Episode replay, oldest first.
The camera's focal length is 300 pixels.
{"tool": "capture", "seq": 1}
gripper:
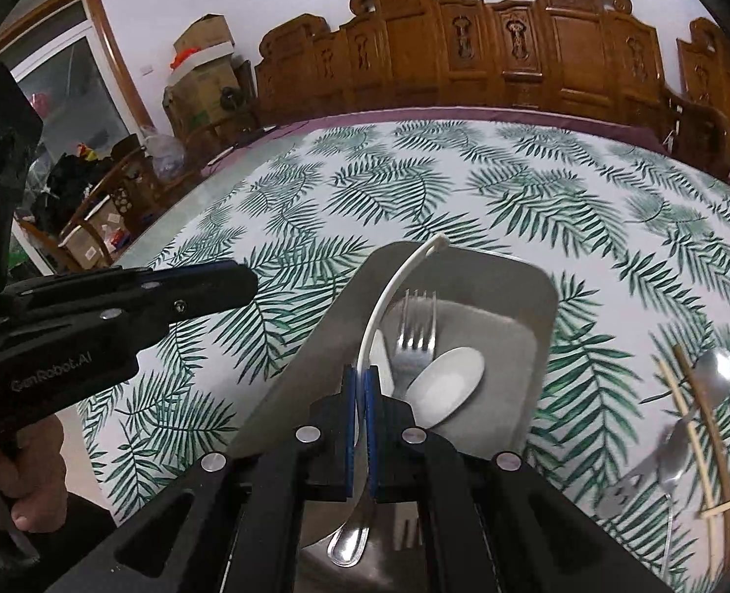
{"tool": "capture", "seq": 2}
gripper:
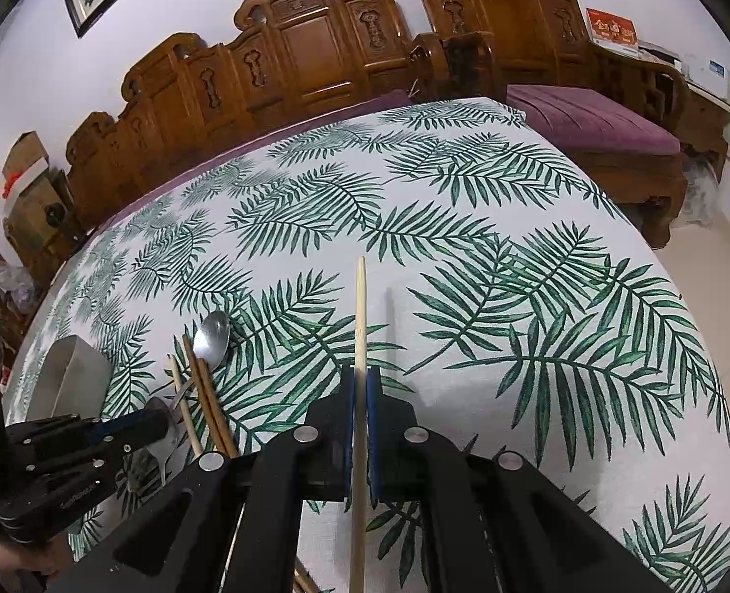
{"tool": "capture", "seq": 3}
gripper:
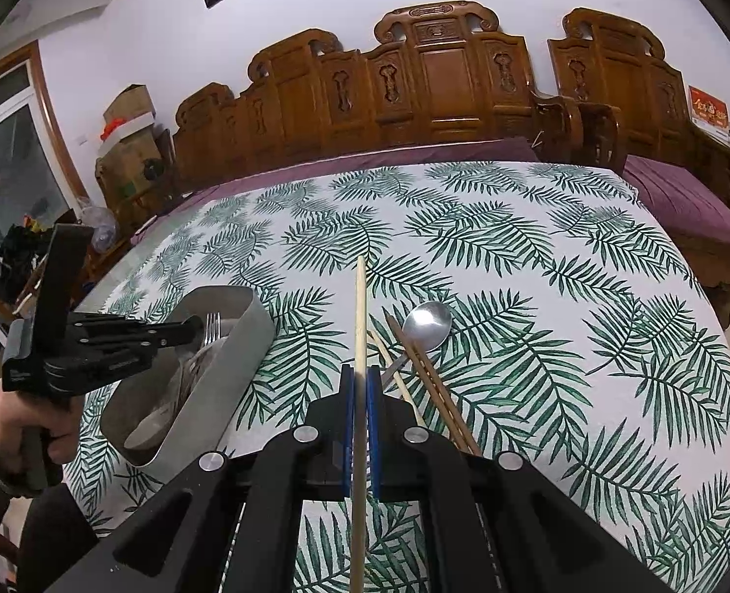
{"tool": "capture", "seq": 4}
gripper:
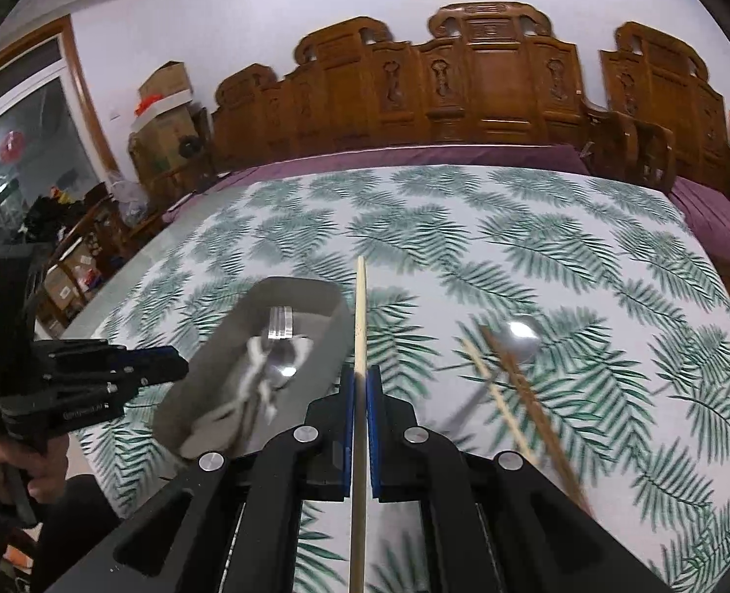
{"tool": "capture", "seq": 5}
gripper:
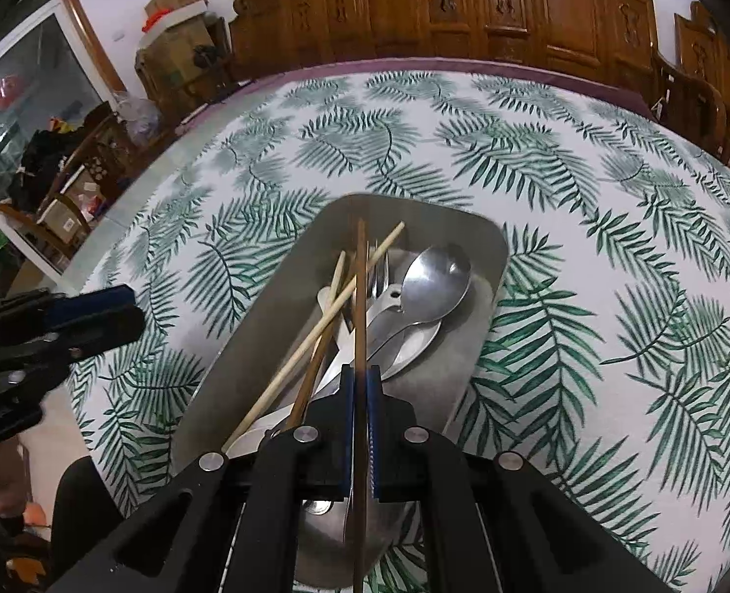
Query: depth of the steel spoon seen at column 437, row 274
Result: 16.4 cm
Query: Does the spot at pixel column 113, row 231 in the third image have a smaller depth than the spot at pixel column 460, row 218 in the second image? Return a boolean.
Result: false
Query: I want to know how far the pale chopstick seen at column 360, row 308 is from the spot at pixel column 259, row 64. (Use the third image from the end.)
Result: 164.8 cm
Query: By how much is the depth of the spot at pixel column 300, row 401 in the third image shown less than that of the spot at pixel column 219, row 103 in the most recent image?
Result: 93.6 cm
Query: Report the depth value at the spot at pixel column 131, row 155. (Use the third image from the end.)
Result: 139.1 cm
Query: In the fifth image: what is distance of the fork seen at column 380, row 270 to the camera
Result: 21.2 cm
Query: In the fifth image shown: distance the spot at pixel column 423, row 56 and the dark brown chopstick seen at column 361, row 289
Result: 124.0 cm
